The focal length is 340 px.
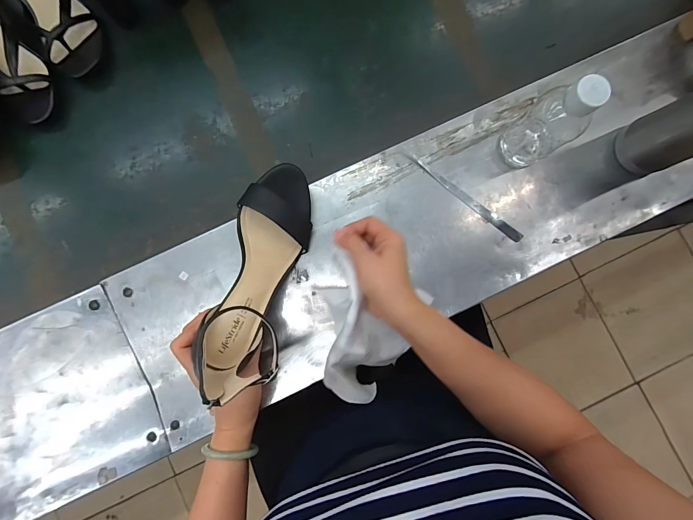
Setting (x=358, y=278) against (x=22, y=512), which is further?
(x=22, y=512)

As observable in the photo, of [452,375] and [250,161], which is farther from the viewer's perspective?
[250,161]

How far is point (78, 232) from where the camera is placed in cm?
45.2

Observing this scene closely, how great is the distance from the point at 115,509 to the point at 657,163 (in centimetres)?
163.2

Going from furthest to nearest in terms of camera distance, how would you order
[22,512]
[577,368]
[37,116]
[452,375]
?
1. [577,368]
2. [37,116]
3. [22,512]
4. [452,375]

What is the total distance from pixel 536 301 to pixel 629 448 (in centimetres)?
62.1

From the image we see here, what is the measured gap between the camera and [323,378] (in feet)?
1.347

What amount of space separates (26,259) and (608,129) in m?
0.781

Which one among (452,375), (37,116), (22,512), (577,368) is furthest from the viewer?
(577,368)

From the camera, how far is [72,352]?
0.421 metres

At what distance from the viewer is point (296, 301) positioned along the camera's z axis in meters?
0.431

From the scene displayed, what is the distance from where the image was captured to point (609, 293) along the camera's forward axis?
1126 millimetres

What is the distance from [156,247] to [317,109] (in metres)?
0.294

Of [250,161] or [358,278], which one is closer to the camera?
[358,278]

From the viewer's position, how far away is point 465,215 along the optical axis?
0.436 m

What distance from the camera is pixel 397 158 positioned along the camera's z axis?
43.8cm

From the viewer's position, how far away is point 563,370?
1229 mm

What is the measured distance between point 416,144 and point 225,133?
0.264 m

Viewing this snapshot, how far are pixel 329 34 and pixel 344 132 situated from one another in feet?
0.497

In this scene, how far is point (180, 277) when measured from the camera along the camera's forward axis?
426mm

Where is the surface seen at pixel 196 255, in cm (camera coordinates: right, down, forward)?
(-19.0, -0.6, 42.7)

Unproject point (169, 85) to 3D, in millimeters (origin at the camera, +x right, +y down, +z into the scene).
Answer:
(-253, -250, 483)

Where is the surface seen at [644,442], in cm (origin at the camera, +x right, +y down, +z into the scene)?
(102.7, 63.0, 116.5)
